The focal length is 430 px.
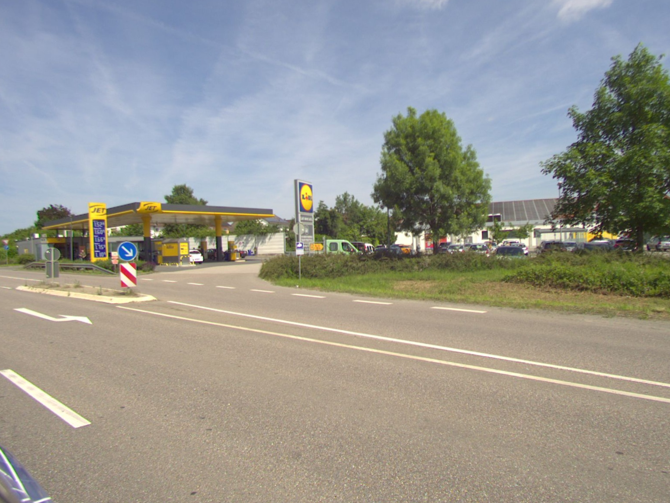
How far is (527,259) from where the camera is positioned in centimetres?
1881

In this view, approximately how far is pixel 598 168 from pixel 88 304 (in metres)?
21.4

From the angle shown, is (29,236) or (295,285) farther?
(29,236)

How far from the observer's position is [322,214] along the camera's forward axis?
77.3 metres

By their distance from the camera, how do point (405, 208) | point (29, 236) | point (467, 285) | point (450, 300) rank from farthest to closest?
point (29, 236)
point (405, 208)
point (467, 285)
point (450, 300)

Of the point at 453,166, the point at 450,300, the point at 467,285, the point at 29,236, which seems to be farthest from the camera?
the point at 29,236

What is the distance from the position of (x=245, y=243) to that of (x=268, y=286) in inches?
1920

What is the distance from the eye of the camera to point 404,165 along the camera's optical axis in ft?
63.1

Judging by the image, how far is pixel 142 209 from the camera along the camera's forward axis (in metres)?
40.7

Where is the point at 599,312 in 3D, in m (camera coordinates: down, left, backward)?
(1.33, -5.95, -9.52)

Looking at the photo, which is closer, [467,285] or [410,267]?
[467,285]

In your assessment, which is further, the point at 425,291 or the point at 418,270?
the point at 418,270

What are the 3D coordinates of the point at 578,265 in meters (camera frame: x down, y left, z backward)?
(0.55, -9.87, -17.12)

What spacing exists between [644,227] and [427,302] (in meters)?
12.4

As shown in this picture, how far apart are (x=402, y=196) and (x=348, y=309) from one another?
1040 centimetres

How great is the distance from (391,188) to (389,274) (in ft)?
12.6

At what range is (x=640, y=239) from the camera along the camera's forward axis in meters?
18.7

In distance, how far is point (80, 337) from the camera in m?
8.25

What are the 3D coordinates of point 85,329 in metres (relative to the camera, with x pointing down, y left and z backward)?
(1.54, 5.08, -9.00)

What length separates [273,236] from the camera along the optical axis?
6613cm

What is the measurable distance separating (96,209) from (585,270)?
40.1 meters

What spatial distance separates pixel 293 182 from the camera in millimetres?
28290

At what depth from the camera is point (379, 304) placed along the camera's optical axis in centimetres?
1227
